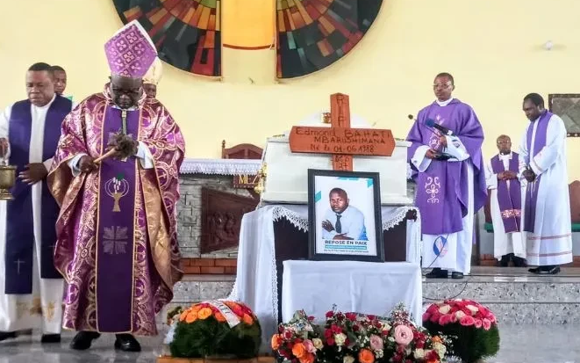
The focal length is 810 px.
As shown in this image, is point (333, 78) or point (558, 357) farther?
point (333, 78)

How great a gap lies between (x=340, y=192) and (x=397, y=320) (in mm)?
690

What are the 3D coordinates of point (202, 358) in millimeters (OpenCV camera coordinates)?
(-428, 861, 3959)

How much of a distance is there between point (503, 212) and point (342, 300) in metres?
7.07

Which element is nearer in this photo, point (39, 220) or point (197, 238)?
point (39, 220)

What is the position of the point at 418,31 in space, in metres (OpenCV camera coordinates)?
(1.64, -1.92, 10.44)

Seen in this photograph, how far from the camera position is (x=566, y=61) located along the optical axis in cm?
1059

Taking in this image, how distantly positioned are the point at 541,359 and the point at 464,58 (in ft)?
21.9

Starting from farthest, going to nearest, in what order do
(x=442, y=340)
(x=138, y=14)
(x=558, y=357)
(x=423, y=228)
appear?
(x=138, y=14) > (x=423, y=228) > (x=558, y=357) > (x=442, y=340)

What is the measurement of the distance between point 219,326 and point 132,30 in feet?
6.41

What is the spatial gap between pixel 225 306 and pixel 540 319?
3.50 metres

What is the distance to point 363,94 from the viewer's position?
33.8ft

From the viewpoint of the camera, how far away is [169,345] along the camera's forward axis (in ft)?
13.4

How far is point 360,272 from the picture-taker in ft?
12.7

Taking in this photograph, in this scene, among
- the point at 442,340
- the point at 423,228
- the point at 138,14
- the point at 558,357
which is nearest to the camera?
the point at 442,340

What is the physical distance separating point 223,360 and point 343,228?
0.87 metres

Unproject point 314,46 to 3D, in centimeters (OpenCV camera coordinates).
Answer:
(30, -168, 1011)

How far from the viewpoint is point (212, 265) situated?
7.76 meters

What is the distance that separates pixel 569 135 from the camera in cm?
1065

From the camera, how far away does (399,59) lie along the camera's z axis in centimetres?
1039

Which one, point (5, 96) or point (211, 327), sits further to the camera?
point (5, 96)

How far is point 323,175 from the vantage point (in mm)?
4031

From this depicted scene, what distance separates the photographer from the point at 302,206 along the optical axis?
413 cm
